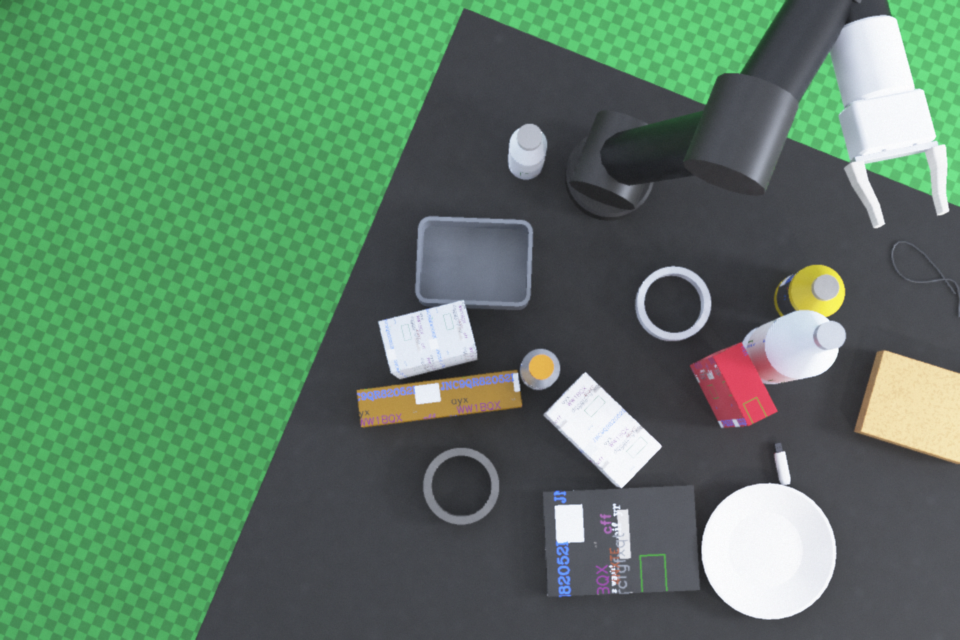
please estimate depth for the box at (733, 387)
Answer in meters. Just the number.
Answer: 1.51
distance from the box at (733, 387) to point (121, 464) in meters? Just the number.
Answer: 1.35
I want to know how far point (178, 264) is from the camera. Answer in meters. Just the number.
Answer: 2.48
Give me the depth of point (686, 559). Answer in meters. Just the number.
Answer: 1.65
